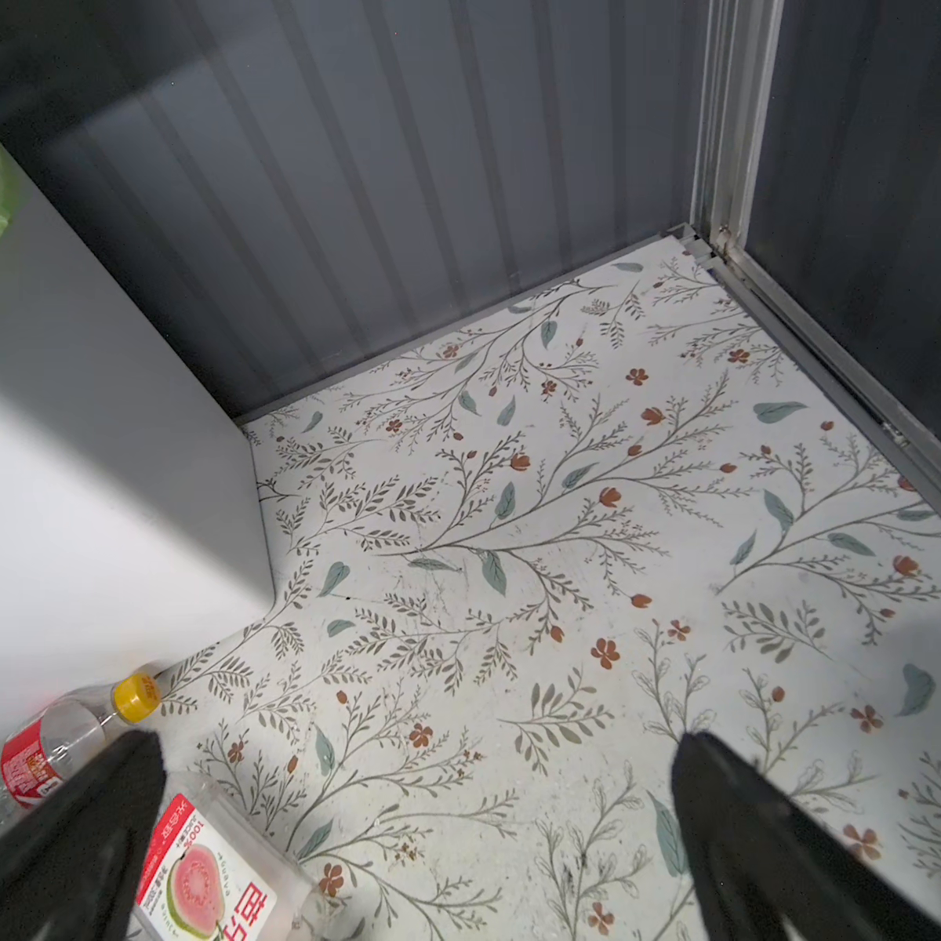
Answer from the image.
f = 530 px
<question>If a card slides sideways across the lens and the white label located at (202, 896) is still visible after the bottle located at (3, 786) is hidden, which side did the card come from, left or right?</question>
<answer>left</answer>
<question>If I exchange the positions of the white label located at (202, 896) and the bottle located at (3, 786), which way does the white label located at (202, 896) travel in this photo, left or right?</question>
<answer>left</answer>
